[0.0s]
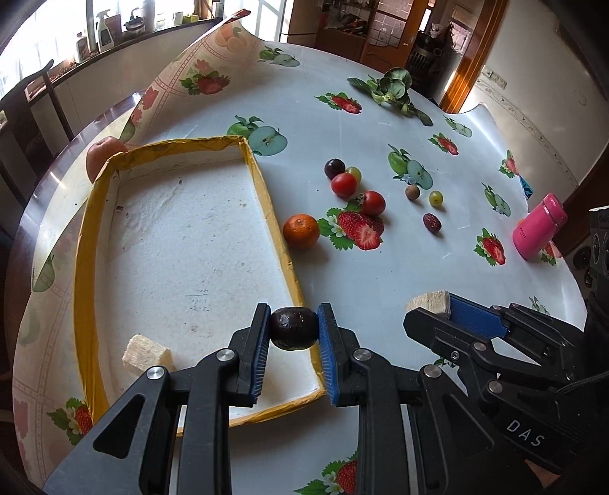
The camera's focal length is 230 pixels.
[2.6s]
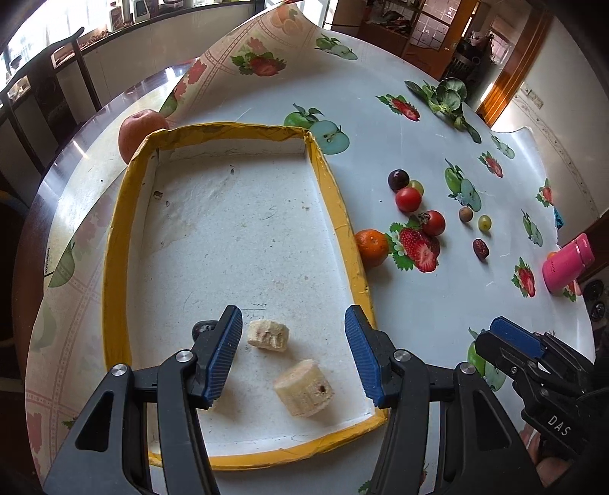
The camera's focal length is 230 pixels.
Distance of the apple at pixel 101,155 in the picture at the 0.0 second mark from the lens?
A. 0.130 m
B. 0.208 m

B. 0.208 m

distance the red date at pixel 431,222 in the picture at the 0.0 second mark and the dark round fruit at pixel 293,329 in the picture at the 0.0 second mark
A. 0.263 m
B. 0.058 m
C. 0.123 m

A. 0.263 m

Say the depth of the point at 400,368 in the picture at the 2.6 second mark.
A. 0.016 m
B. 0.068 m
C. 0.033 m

B. 0.068 m

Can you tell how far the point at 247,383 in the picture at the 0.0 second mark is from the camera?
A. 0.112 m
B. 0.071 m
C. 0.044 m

B. 0.071 m

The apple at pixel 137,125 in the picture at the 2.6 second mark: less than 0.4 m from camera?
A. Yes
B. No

A. Yes

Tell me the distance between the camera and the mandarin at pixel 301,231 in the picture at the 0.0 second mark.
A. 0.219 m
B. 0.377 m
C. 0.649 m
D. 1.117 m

A. 0.219 m

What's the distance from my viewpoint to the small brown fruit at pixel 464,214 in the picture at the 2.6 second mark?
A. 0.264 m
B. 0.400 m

A. 0.264 m

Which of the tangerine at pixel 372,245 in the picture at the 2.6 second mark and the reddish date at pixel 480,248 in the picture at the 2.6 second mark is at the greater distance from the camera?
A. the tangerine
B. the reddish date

B. the reddish date

